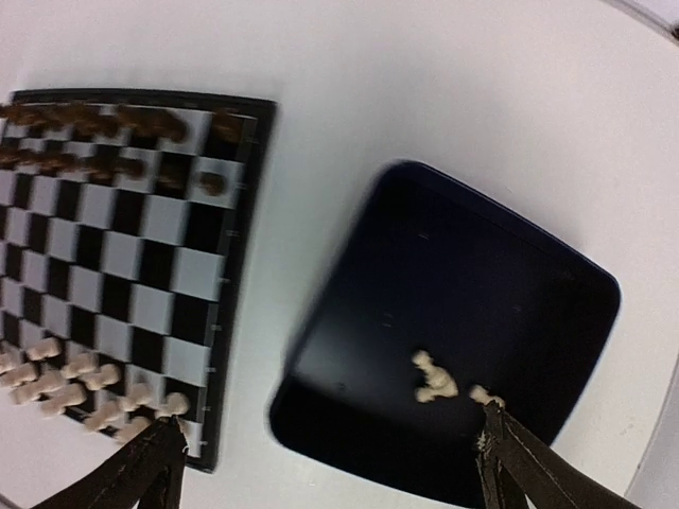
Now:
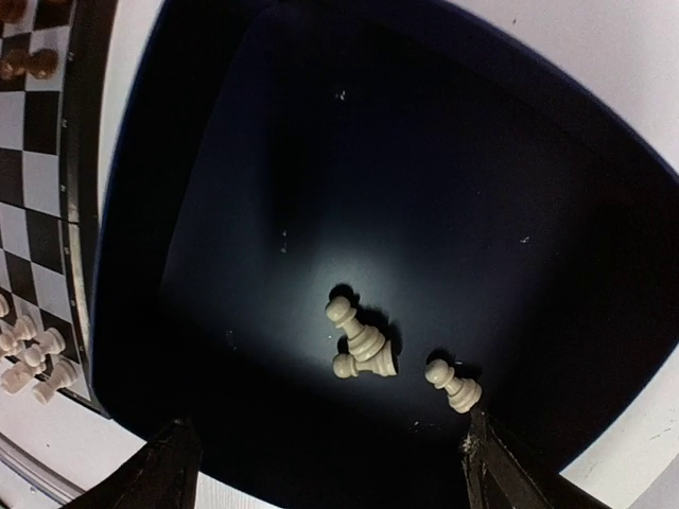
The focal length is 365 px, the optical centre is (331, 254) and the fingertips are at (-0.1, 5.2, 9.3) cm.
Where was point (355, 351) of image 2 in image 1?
[433, 383]
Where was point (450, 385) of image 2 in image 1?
[485, 399]
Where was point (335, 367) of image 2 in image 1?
[418, 396]
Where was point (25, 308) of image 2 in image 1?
[144, 376]
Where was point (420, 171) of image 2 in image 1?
[465, 277]
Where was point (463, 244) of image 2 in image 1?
[486, 315]
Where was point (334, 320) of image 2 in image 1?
[418, 364]
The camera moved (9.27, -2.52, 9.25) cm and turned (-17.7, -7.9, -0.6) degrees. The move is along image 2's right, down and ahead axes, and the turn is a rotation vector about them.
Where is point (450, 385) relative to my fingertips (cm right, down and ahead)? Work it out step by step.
Match in image 1: (485, 399)
Lens distortion: too large to triangulate
Depth by eye ≈ 15.0 cm
Right of the camera ≈ 5.3 cm
Down from the camera ≈ 5.8 cm
From the fingertips = (right, down, depth) - fingertips = (5.3, 5.8, 15.0) - (-0.1, 5.2, 9.3) = (5.4, 0.6, 5.7) cm
Is that point where the fingertips would close? no
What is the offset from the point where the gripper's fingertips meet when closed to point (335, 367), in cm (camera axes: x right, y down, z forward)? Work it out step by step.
Match in image 1: (418, 396)
Lens distortion: small
Without the rotation = (418, 396) rotated by (17.7, 7.9, 0.6) degrees = (465, 281)
Shift in x = 465 - 335 = 130 px
Pixels from centre = 465 - 331 = 134 px
Depth = (focal length × move right - pixels from centre × move ahead) / shift = (365 × 9.27 - 134 × 9.25) / 130 = (3383.55 - 1239.5) / 130 = 2144.05 / 130 = 16.5 cm
Right of the camera ≈ 0.2 cm
Down from the camera ≈ 5.3 cm
From the fingertips = (right, down, depth) - fingertips = (0.2, 5.3, 16.5) - (-0.1, 5.2, 9.3) = (0.3, 0.1, 7.2) cm
Is that point where the fingertips would close? no
